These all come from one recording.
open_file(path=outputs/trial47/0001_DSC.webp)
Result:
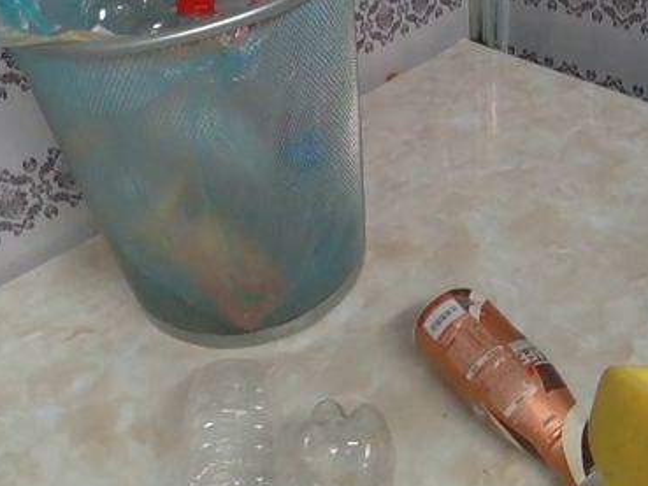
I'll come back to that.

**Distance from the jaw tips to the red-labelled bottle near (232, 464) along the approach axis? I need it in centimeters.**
25.1

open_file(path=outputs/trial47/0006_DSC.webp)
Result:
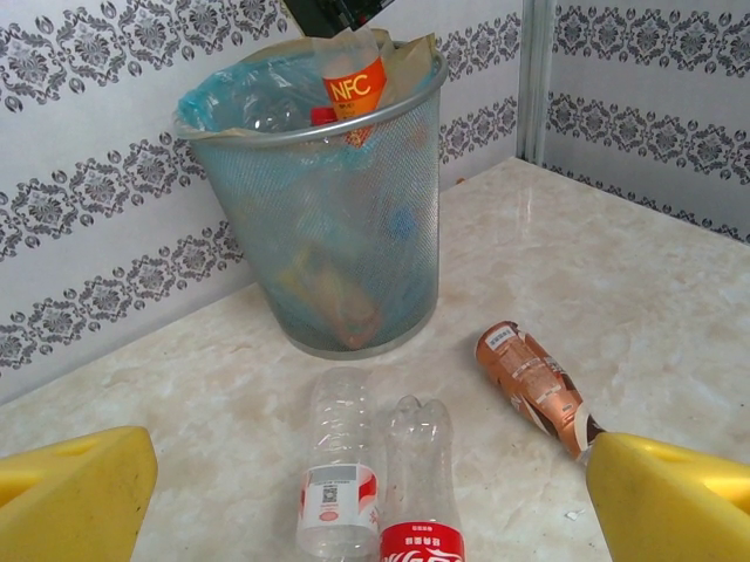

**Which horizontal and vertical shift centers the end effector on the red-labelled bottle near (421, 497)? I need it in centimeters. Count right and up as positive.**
(+4.0, -23.0)

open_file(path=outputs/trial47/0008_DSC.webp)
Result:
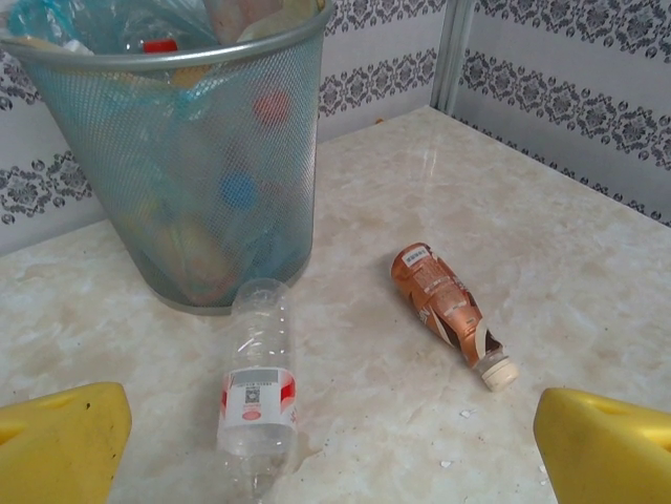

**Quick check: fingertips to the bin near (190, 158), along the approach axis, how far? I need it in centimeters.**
22.8

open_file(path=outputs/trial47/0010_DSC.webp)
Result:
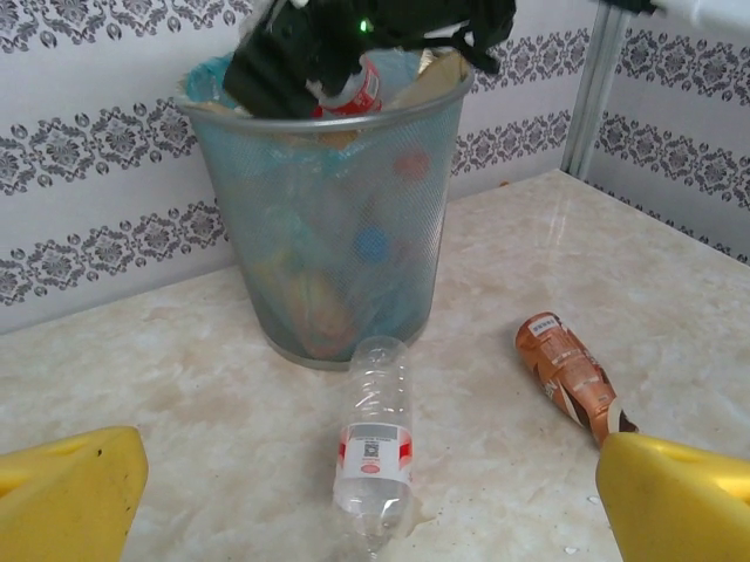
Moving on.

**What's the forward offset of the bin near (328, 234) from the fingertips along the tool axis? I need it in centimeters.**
27.9

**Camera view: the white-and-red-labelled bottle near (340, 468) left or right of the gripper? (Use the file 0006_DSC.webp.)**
left

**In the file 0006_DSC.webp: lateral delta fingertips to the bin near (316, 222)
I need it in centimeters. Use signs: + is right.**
-4.6

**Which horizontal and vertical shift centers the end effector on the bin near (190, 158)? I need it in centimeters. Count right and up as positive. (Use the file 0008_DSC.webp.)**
(-10.2, +0.5)

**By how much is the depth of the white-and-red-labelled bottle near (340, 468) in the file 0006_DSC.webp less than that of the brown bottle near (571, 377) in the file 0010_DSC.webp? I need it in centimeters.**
5.7

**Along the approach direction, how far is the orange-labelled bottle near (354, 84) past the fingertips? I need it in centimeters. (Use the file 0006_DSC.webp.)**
35.5

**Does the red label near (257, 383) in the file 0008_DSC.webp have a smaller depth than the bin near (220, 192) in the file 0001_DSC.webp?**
Yep

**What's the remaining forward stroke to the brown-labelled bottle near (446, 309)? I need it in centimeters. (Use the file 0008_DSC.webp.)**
27.2

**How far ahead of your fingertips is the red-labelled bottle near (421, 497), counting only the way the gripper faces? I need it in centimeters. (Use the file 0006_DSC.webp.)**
17.6

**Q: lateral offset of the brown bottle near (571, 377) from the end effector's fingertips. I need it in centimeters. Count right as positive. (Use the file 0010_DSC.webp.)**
+18.6

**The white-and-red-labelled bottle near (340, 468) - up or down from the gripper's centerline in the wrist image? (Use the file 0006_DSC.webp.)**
down

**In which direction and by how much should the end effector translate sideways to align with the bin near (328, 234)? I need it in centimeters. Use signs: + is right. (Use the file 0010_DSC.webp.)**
-3.4

